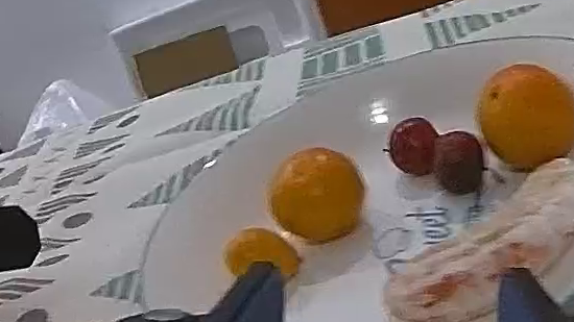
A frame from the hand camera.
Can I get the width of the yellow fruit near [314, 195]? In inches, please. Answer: 1.5 inches
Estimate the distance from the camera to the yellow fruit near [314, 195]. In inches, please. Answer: 12.0 inches
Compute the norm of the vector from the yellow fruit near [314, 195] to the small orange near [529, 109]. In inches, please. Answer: 3.6 inches
